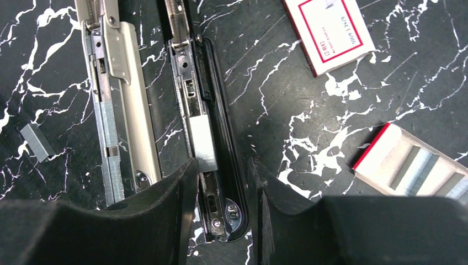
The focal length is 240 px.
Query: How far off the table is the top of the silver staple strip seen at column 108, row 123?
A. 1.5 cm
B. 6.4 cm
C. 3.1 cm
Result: C. 3.1 cm
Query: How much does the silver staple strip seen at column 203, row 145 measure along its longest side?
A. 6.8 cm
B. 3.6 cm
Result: B. 3.6 cm
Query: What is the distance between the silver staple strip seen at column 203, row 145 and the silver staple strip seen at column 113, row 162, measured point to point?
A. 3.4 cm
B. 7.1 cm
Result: B. 7.1 cm
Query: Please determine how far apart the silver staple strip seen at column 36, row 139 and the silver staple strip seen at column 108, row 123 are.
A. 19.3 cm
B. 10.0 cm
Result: B. 10.0 cm
